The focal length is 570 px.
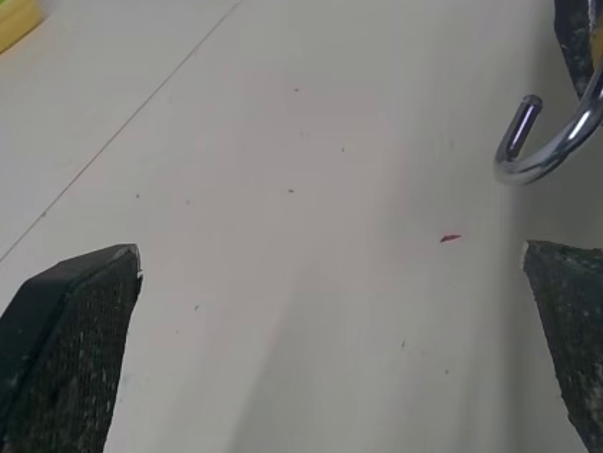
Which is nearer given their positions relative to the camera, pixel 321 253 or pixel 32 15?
pixel 321 253

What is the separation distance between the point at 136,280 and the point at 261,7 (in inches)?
14.22

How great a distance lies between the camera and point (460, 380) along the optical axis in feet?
0.54

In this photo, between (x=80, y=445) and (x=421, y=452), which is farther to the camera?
(x=421, y=452)

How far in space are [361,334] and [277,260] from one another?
0.170ft

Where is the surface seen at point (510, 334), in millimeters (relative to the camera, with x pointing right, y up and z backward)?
(62, -32, -169)

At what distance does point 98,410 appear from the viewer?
80mm

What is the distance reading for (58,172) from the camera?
34.2cm

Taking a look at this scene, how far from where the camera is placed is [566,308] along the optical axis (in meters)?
0.09

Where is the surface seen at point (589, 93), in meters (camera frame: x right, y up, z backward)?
(0.048, 0.022, -0.095)

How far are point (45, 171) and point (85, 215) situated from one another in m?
0.07

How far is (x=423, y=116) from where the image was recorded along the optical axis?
25.7 cm

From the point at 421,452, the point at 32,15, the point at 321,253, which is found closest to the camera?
the point at 421,452

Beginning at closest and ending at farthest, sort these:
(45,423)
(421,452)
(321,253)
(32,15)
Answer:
(45,423) → (421,452) → (321,253) → (32,15)

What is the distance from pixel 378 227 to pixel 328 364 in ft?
0.20

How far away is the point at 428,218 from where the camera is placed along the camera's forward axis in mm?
212

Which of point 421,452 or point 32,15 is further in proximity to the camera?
point 32,15

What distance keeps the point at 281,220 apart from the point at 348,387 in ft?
0.28

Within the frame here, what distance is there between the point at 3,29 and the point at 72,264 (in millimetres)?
575

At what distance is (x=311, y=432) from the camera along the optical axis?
16.7 cm

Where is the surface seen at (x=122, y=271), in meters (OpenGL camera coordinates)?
(-0.030, -0.008, -0.095)

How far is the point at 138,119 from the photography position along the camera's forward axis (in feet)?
1.17

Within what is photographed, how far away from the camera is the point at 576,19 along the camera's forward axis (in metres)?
0.11
